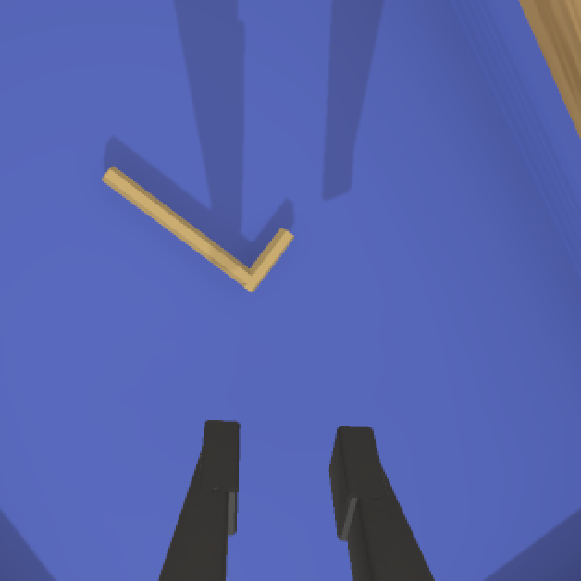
| sensor-to-point at column 135, row 110 distance | 11 centimetres |
| the point at column 215, row 119 depth | 12 centimetres |
| lens-to-point at column 309, row 461 distance | 14 centimetres |
